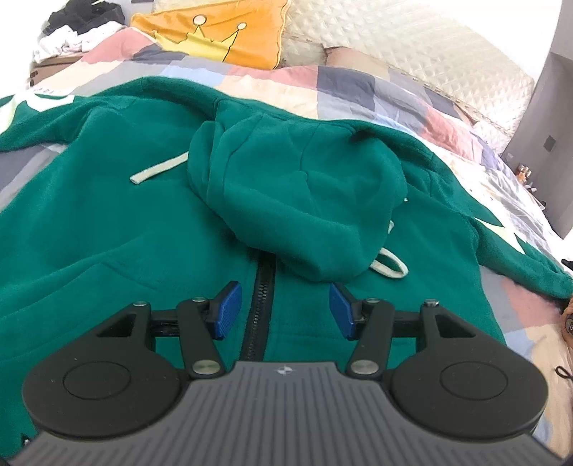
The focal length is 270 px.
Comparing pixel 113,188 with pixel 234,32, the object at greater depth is pixel 234,32.
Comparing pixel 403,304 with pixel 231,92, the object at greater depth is pixel 231,92.
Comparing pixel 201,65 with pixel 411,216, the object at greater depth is pixel 201,65.
